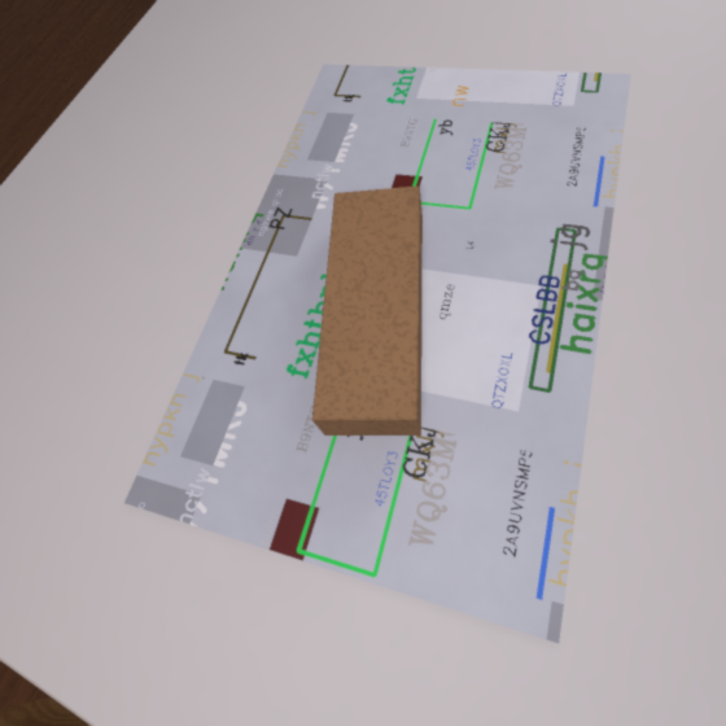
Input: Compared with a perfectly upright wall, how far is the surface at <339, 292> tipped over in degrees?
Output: 90°
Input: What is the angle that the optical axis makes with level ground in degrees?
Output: 64°
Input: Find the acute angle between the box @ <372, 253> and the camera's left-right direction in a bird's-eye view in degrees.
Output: 87°
